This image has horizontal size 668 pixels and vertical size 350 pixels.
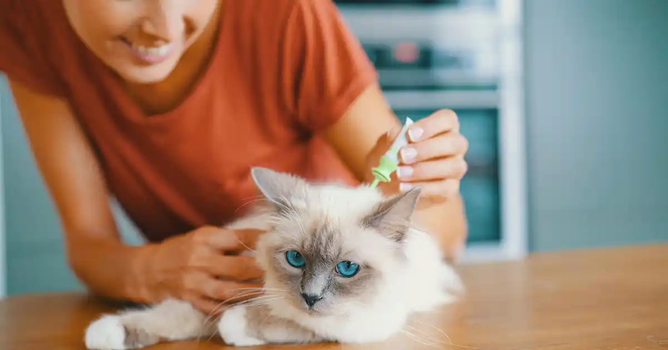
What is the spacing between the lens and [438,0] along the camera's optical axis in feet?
3.66

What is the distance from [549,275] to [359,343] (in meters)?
0.54

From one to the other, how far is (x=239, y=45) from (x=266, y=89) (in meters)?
0.08

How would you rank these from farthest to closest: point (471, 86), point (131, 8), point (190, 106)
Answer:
1. point (471, 86)
2. point (190, 106)
3. point (131, 8)

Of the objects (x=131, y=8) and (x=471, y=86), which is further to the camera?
(x=471, y=86)

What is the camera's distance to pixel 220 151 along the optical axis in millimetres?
864

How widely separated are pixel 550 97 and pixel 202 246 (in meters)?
0.87

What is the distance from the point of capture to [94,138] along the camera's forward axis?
0.87 meters

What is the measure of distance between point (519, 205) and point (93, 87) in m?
0.87

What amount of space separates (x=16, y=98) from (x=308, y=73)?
0.47 meters

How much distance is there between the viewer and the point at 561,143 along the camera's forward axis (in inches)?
46.4

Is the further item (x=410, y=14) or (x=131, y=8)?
(x=410, y=14)

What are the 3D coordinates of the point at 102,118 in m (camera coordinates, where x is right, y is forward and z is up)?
(-0.37, 0.86, 0.09)

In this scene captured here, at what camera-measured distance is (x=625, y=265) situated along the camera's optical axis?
1093 mm

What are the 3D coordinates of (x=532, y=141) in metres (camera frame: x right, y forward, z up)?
(0.45, 1.21, 0.07)

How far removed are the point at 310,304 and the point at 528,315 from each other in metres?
0.34

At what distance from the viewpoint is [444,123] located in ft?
2.39

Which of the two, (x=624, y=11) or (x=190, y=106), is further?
(x=624, y=11)

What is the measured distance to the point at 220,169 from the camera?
2.83ft

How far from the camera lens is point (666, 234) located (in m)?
1.24

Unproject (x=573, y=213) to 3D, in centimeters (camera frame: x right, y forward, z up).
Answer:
(57, 127, -9)

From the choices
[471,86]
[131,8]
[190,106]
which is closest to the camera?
[131,8]

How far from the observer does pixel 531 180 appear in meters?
1.22
